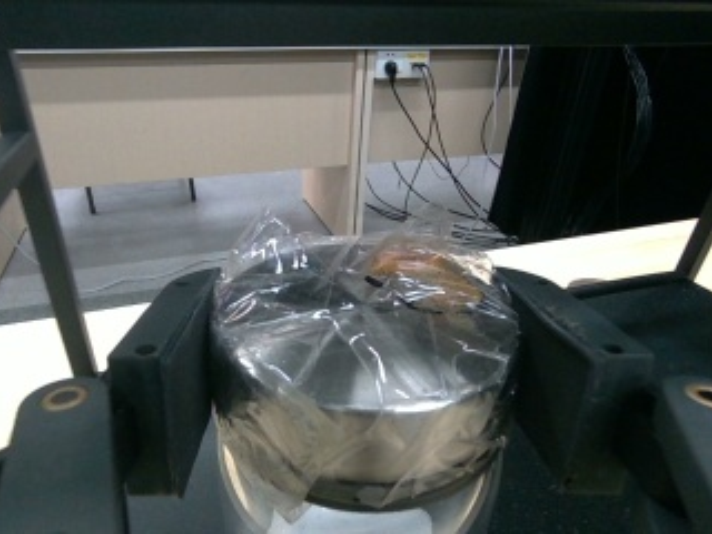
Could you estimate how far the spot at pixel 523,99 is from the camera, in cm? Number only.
128.7
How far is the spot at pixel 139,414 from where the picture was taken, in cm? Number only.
6.6
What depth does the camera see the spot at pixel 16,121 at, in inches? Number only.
6.2
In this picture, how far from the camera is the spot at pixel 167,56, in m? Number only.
1.239
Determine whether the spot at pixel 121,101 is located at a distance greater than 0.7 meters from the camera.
yes
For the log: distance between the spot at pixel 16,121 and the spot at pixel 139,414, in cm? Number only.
14.5
